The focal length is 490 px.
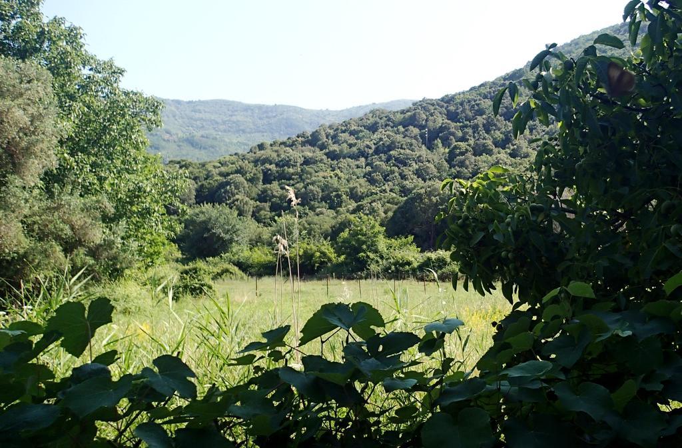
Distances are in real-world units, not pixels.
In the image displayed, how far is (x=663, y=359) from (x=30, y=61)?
1669cm

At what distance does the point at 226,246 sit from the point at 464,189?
28.8 meters

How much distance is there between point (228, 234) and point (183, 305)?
62.8 ft

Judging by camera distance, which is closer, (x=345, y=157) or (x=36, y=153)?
(x=36, y=153)

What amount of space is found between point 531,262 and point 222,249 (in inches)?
1147

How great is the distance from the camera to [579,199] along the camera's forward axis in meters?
1.44

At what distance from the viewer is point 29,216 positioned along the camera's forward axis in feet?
36.8

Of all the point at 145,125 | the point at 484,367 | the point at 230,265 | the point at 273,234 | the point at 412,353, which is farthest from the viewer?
the point at 273,234

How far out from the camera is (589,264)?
1.05m

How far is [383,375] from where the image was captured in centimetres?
55

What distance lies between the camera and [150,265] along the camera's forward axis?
18391 millimetres

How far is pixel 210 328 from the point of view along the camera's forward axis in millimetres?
2906

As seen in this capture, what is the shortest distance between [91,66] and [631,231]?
1837cm

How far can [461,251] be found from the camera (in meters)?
1.38

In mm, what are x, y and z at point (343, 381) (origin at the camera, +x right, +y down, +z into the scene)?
(3, 180, 563)

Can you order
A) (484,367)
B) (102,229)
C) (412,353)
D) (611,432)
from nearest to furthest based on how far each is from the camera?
(611,432), (484,367), (412,353), (102,229)

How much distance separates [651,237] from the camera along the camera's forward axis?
1.07 m

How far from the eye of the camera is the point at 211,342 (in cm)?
293

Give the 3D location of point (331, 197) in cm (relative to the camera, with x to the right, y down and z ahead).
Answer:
(-68, -190, 3466)

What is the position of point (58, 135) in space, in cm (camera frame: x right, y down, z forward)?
(-679, -214, 1185)

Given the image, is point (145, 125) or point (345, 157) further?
point (345, 157)

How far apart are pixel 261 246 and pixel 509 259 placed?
2824 centimetres

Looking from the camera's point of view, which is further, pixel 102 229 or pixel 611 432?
pixel 102 229
